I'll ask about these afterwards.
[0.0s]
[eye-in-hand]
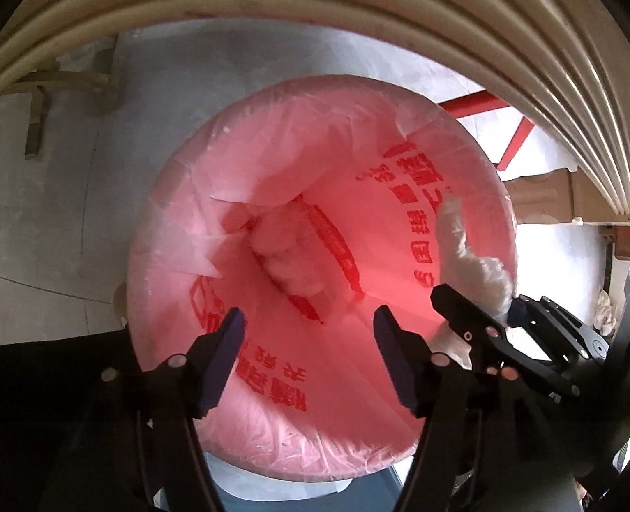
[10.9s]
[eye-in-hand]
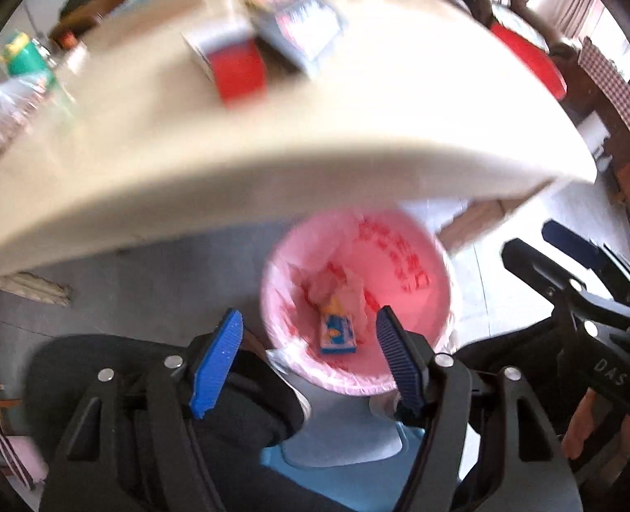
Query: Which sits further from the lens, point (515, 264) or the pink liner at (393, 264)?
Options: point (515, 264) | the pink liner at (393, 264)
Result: the pink liner at (393, 264)
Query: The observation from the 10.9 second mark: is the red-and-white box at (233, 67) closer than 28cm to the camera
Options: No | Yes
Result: Yes
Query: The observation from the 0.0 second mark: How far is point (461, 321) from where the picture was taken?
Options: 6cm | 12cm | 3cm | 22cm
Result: 12cm
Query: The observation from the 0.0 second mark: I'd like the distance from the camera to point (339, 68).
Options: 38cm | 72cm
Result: 38cm
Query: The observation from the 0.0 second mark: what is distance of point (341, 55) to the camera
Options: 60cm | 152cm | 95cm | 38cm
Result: 38cm
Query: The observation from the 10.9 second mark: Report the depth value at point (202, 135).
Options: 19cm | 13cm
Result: 13cm
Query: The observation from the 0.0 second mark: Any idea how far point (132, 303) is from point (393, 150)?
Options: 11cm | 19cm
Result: 19cm
